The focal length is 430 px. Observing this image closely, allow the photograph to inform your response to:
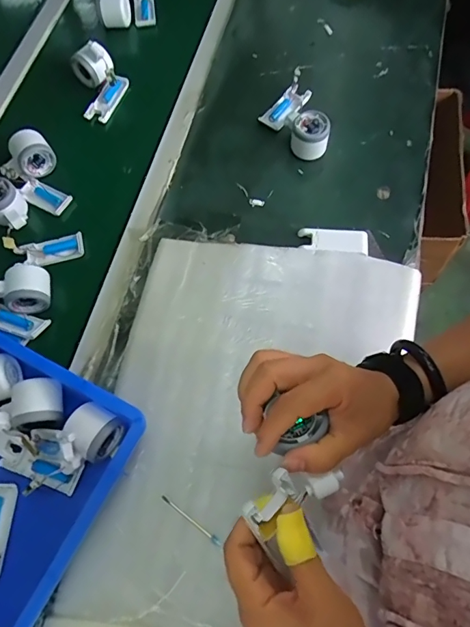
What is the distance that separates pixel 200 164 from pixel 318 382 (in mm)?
518

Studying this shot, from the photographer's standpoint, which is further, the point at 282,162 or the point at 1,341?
the point at 282,162

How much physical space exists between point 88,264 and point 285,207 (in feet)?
1.044

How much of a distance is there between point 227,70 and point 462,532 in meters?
0.794

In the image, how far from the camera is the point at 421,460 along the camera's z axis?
0.287 meters

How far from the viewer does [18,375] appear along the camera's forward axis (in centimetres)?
56.3

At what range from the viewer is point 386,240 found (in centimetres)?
64.8

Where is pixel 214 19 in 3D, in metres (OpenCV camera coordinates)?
(-0.038, -0.554, 0.816)

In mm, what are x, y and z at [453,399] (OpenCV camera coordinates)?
(149, 59, 296)

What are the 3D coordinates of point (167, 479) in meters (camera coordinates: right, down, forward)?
(-0.084, 0.207, 0.538)

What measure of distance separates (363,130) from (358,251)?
241mm

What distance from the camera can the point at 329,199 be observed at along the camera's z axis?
68.5 centimetres

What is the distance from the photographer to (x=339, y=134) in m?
0.725

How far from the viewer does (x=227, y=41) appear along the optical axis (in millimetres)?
813

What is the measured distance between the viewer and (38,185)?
70.5 cm

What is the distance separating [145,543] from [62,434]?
163 mm

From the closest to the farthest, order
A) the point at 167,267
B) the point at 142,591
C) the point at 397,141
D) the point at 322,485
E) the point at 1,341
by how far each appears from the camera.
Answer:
the point at 322,485 < the point at 142,591 < the point at 1,341 < the point at 167,267 < the point at 397,141

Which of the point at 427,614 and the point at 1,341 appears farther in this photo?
the point at 1,341

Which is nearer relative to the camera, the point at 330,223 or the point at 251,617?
the point at 251,617

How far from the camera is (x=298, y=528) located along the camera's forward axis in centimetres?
27.5

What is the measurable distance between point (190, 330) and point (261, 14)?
628mm

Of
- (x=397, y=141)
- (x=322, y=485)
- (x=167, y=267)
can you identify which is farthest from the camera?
(x=397, y=141)

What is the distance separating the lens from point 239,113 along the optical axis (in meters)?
0.757
